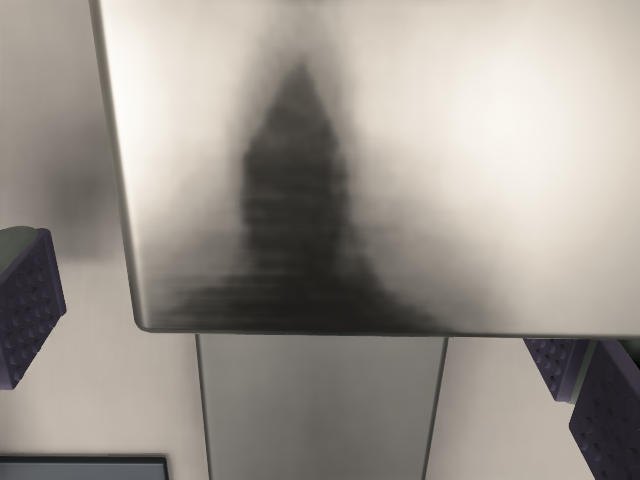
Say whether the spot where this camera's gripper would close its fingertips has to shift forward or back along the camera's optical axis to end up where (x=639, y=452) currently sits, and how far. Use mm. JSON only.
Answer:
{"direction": "back", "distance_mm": 47}

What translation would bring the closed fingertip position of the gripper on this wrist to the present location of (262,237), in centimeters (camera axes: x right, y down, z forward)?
(0.0, -0.8, -7.9)

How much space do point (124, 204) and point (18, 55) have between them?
0.090 meters

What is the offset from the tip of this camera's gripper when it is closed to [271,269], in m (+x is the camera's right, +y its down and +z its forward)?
(0.001, -0.005, -0.077)

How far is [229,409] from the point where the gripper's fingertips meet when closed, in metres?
0.039

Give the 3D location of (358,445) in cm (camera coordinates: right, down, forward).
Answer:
(1.0, 5.4, 15.8)

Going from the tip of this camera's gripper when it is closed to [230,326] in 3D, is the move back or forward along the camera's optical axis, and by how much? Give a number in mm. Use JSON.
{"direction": "back", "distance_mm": 74}

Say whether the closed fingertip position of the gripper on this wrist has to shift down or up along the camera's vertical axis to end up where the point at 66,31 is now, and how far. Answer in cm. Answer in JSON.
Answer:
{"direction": "up", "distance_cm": 5.2}

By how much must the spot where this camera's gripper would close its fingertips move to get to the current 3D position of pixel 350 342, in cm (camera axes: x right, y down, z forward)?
(1.3, 1.6, 0.1)

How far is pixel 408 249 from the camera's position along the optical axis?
0.203ft

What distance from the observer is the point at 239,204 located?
5.9cm

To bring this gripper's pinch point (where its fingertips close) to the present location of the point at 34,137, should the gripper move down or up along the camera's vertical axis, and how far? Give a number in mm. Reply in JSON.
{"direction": "up", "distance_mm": 31}

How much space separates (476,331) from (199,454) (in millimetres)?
146

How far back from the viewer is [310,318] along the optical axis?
0.216ft

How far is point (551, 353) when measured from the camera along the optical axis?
0.124 m

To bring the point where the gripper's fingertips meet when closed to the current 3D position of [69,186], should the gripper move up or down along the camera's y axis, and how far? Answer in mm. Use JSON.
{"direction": "up", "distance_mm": 21}

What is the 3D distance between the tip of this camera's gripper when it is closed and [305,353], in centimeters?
1.9

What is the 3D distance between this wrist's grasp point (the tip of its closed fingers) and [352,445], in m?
0.051

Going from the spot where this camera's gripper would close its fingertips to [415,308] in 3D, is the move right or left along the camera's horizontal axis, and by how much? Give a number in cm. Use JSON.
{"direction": "right", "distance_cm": 1.7}

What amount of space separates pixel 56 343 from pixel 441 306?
0.440 feet
